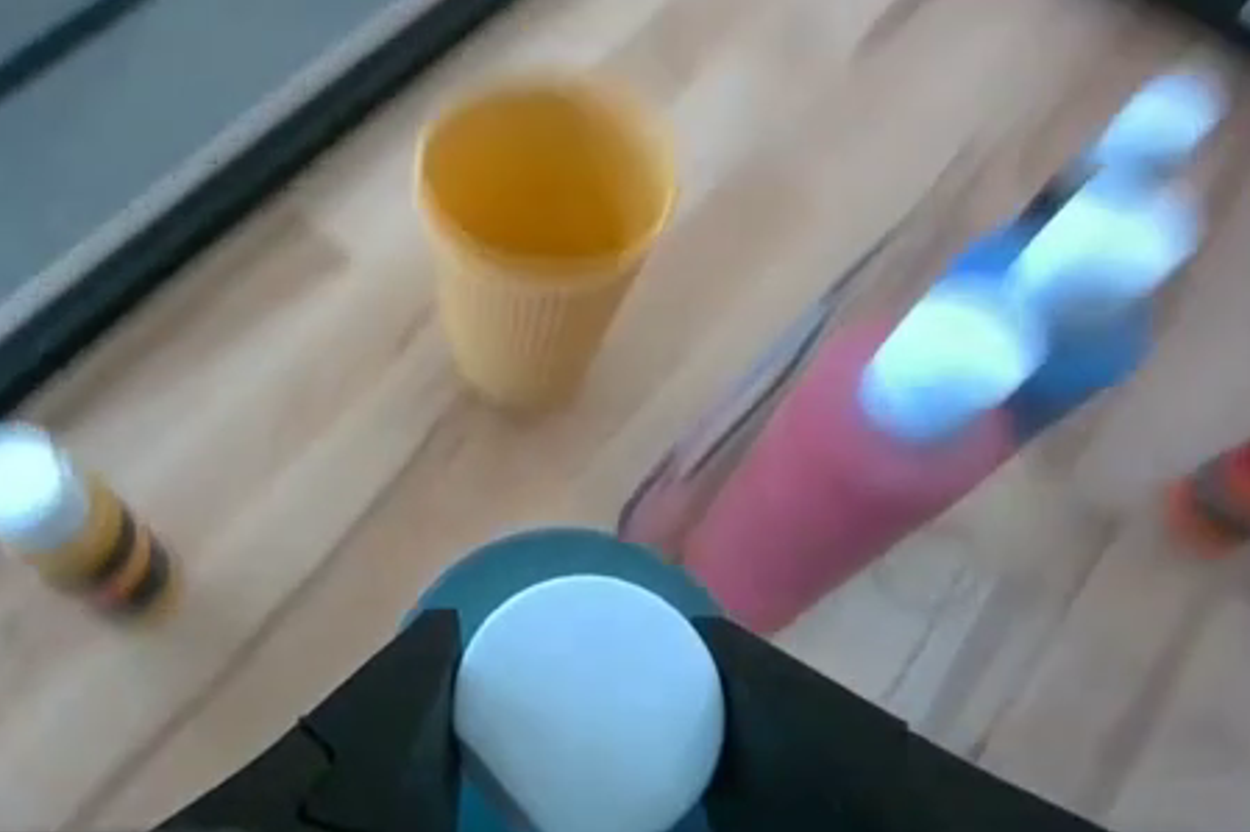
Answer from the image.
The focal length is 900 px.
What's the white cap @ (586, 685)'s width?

Something like 2.5 centimetres.

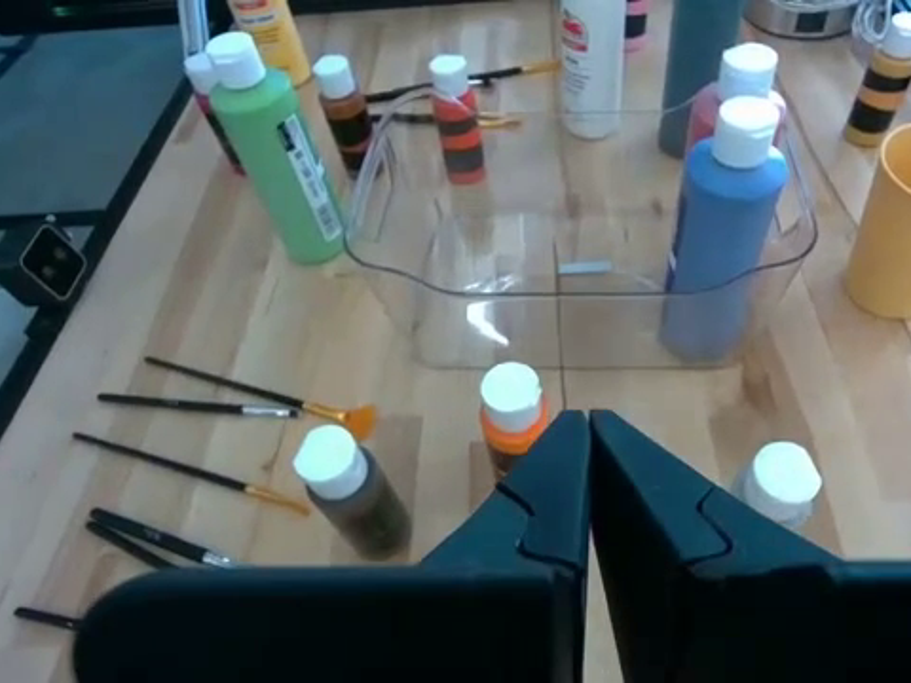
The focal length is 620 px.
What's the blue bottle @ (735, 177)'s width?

Something like 4.4 centimetres.

